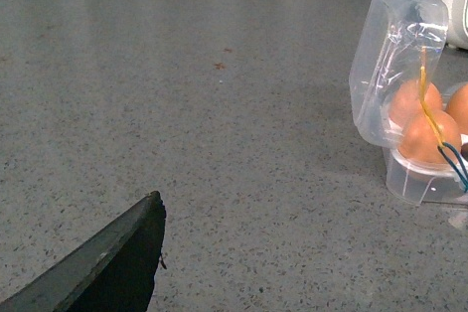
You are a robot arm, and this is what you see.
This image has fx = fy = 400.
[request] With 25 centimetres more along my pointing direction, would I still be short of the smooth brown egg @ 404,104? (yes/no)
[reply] No
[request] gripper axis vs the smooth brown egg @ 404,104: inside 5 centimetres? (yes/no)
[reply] No
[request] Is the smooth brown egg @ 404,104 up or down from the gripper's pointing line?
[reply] Down
